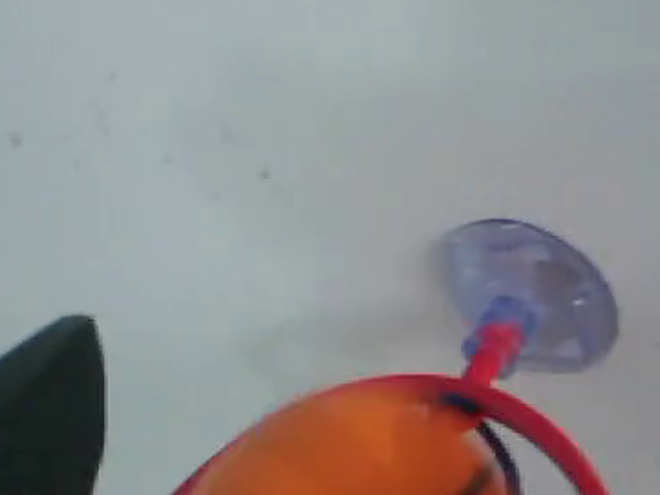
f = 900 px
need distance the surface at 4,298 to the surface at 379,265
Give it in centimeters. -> 16.3 cm
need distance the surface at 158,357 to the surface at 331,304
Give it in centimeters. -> 8.2 cm
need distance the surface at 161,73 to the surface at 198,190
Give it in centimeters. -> 3.2 cm
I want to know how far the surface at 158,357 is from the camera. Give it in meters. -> 0.289 m
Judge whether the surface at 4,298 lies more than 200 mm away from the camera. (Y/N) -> Y
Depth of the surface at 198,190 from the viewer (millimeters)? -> 229 mm
